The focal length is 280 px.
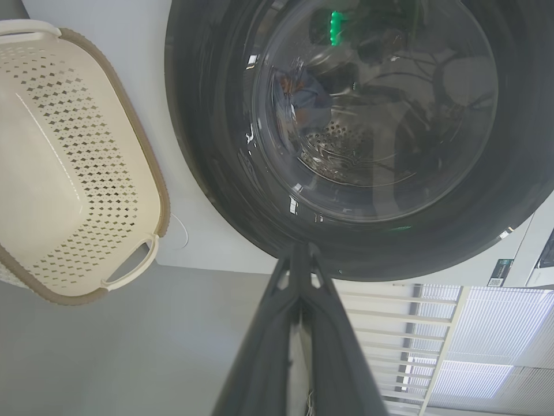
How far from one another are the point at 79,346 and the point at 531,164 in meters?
0.640

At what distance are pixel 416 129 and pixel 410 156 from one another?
0.036 metres

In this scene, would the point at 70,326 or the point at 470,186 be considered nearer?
the point at 470,186

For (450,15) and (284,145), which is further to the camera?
(284,145)

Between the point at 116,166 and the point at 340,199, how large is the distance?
1.053ft

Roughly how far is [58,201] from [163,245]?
0.188m

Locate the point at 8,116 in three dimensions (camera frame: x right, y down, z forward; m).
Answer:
(-0.323, -0.110, 0.353)

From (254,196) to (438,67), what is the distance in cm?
26.3

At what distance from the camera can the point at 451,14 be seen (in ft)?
0.817

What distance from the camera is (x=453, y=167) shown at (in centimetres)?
31.9

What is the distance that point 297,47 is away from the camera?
0.310 m

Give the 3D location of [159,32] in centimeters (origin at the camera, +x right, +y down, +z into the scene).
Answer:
(-13.3, -20.0, 32.4)

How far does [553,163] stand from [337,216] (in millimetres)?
243

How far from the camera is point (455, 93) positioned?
0.949 feet

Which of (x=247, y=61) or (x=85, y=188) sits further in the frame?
(x=85, y=188)

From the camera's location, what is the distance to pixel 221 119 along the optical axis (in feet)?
1.079

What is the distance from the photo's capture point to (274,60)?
1.052 ft

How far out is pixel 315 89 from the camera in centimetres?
33.4

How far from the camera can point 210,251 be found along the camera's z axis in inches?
21.05

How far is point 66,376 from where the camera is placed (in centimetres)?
41.9

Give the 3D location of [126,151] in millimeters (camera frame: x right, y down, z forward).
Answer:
(-209, -80, 412)
